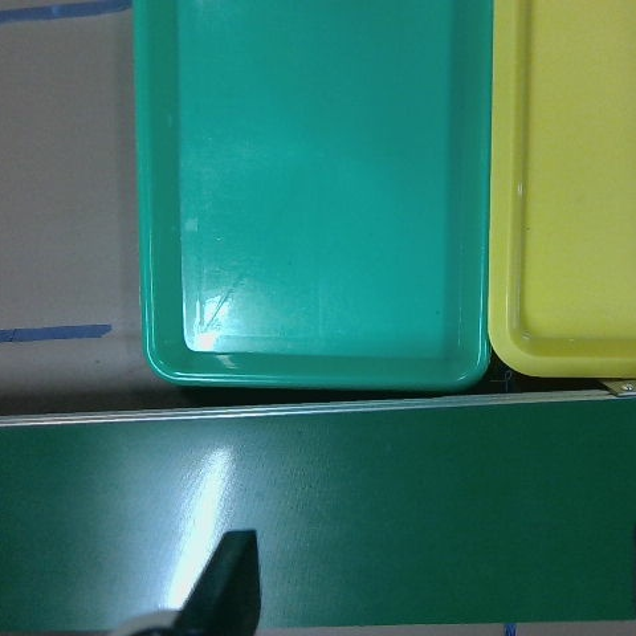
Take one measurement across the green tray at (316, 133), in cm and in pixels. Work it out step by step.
Physical size ≈ 24.8 cm
Edges: (141, 194), (488, 194)
Size in the image = 488 - 141 = 347 px
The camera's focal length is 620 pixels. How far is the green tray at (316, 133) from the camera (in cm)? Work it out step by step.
Distance = focal length * physical size / size in the image = 620 * 24.8 / 347 = 44.3 cm
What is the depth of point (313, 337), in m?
0.465
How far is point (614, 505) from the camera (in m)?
0.399
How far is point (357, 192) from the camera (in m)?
0.451
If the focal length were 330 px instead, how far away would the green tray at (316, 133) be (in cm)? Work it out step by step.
Distance = focal length * physical size / size in the image = 330 * 24.8 / 347 = 23.6 cm
